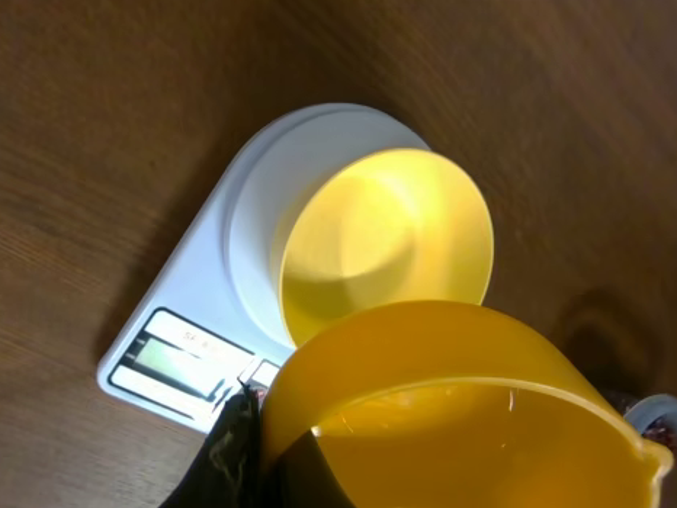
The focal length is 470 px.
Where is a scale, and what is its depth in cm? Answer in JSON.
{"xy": [202, 341], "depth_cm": 27.1}
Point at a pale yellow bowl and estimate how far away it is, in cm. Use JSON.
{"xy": [390, 244], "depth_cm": 27.3}
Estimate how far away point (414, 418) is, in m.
0.10
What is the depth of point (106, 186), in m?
0.25
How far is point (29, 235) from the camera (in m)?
0.25
